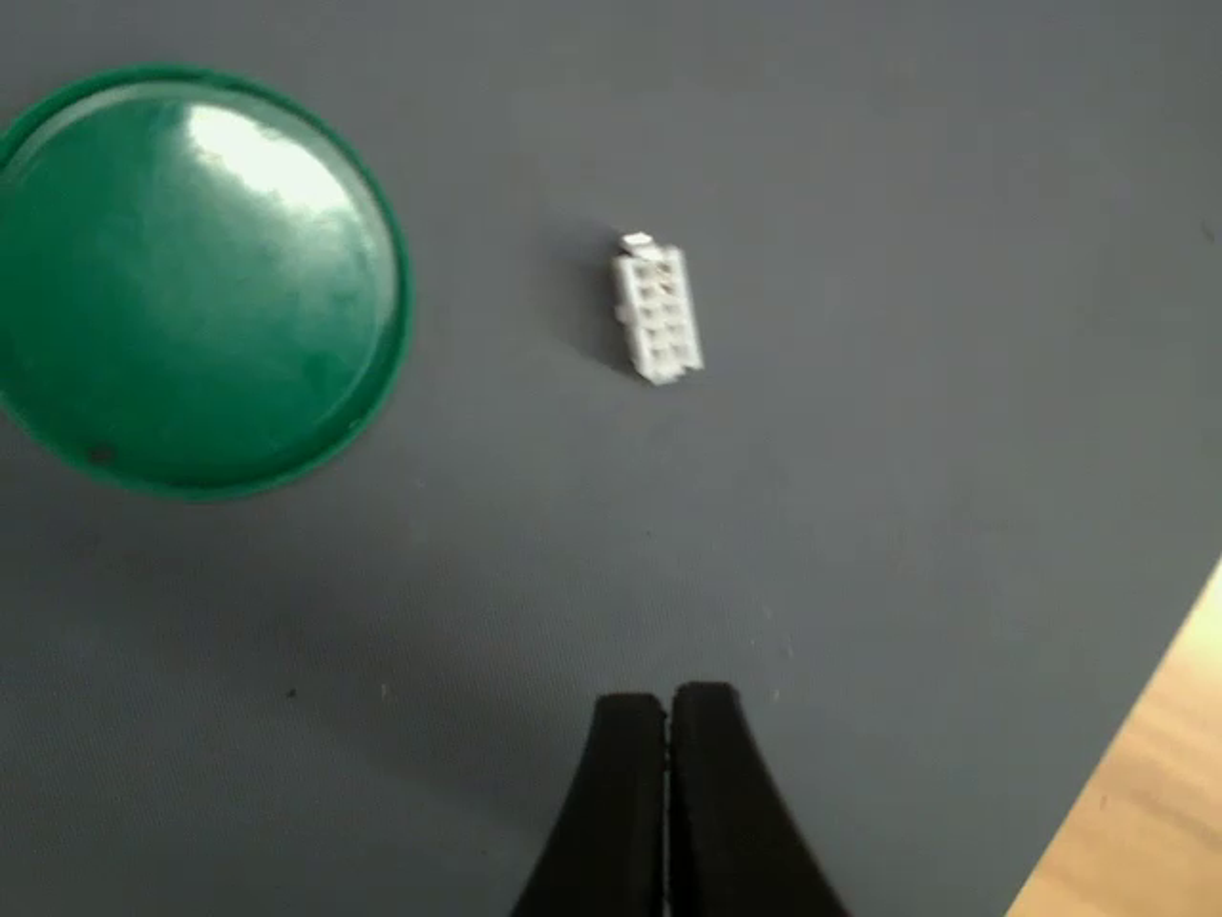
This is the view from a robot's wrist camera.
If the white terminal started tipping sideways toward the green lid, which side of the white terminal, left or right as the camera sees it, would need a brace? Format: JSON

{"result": "left"}

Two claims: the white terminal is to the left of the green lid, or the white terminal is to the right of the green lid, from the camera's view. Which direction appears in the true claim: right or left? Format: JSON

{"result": "right"}

